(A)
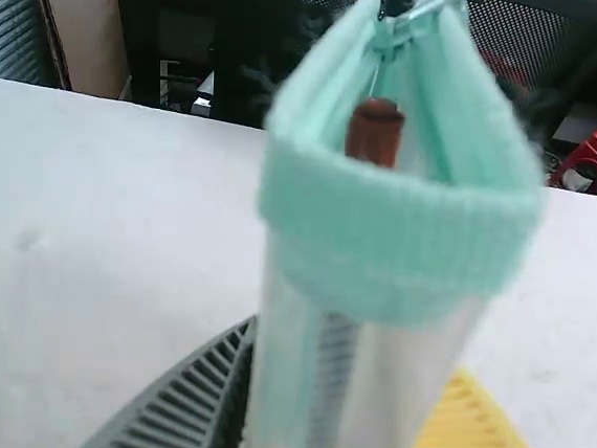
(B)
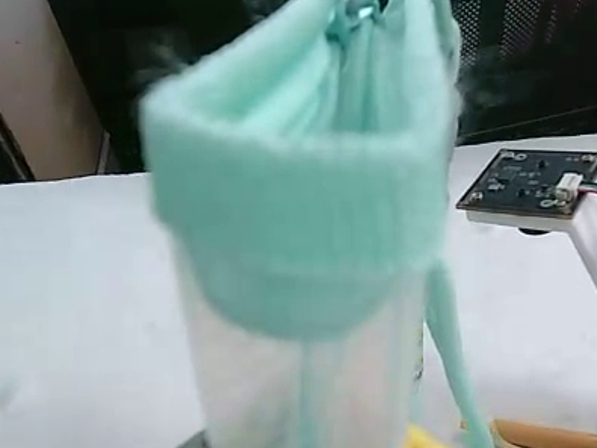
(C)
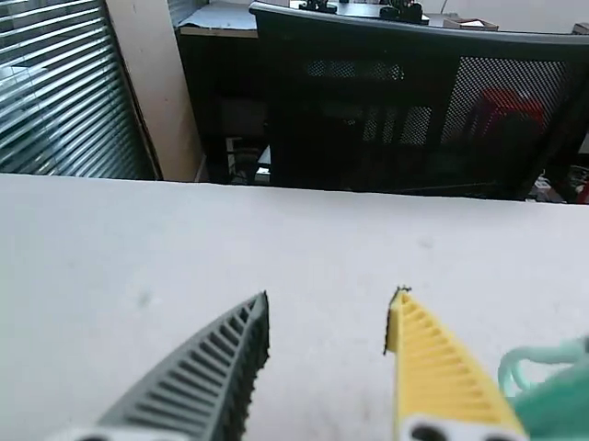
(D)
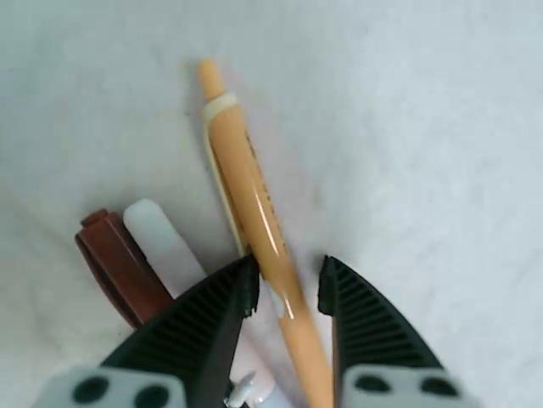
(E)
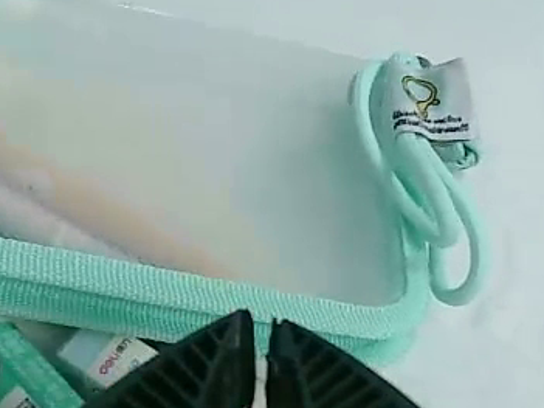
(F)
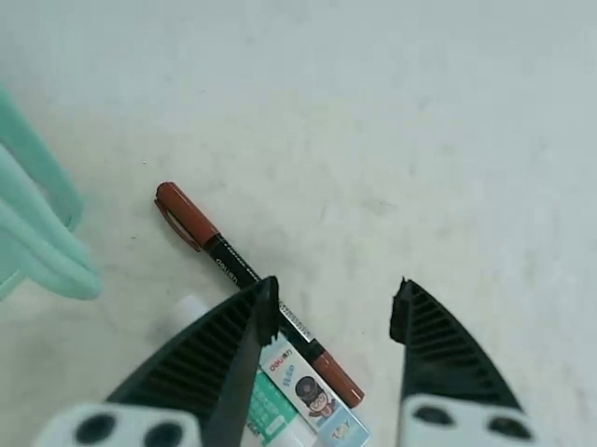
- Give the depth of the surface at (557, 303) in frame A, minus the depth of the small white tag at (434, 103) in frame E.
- 15 cm
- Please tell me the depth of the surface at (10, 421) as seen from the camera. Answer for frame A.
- 23 cm
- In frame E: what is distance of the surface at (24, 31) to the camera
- 26 cm
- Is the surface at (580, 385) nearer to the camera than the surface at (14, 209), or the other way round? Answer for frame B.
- the surface at (580, 385)
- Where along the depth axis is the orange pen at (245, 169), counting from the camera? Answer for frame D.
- 12 cm
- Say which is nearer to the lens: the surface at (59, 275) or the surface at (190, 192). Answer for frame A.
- the surface at (59, 275)
